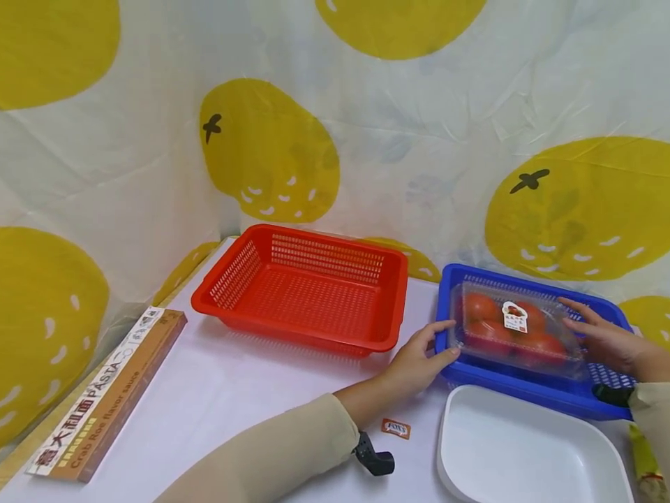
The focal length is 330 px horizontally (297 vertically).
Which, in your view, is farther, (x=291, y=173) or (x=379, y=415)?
(x=291, y=173)

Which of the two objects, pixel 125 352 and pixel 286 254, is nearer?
pixel 125 352

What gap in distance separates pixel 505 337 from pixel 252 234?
0.54m

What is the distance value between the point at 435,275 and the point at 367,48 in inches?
20.11

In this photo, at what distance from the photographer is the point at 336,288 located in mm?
727

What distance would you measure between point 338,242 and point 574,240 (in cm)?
45.6

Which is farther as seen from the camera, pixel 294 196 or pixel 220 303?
pixel 294 196

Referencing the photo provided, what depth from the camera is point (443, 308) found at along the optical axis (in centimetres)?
57.5

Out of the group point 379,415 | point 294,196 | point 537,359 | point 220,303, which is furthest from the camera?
point 294,196

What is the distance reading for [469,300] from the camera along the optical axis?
2.025ft

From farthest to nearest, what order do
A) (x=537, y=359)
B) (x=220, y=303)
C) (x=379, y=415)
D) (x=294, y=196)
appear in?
1. (x=294, y=196)
2. (x=220, y=303)
3. (x=537, y=359)
4. (x=379, y=415)

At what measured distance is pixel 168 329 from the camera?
596 millimetres

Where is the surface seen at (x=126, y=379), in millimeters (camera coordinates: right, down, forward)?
(-316, 217, 519)

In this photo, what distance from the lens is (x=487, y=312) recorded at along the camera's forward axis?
1.939ft

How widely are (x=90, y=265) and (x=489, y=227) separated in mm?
671

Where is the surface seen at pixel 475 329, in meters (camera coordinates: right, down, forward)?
(0.253, 0.155, 0.574)

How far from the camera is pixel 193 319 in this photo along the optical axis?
64.9 cm

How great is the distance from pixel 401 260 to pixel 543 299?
0.953ft

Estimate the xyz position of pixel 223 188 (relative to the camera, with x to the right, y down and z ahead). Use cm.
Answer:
(-25.7, -16.2, 77.6)

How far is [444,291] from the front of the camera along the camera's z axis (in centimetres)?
60.3

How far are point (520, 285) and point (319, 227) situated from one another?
1.465 ft

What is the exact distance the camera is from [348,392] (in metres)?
0.45

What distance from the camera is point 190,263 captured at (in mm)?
721
